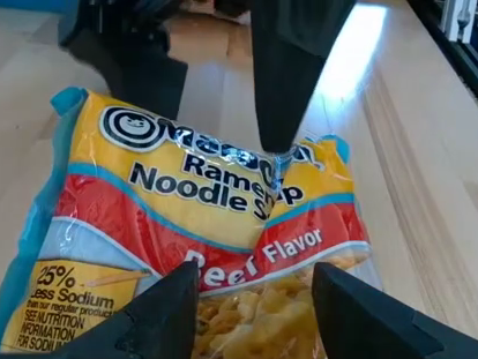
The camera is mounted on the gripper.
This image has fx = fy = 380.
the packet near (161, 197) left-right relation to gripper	left
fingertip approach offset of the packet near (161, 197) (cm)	1.6
